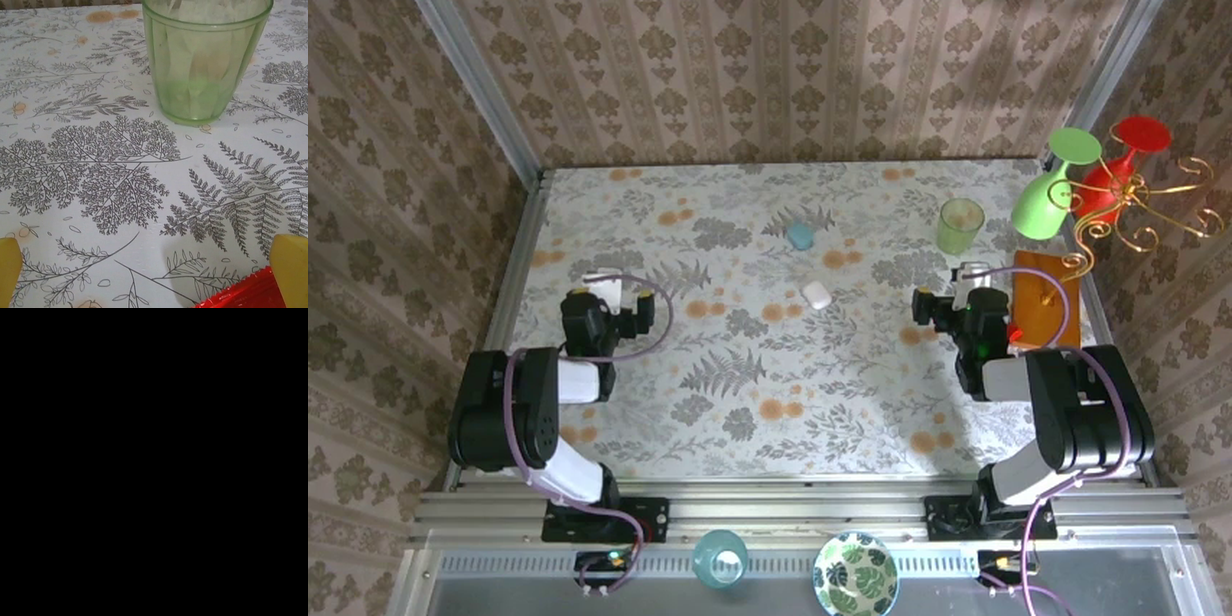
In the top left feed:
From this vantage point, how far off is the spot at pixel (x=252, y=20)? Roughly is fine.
14 centimeters
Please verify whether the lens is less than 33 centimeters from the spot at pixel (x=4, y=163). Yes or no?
yes
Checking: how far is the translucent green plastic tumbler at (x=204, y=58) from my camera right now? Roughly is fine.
16 centimeters
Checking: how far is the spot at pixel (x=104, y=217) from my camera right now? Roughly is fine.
16 centimeters
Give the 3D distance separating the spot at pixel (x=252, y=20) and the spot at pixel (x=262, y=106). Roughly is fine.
10 centimeters
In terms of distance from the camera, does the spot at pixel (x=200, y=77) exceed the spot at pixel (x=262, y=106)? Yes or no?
no
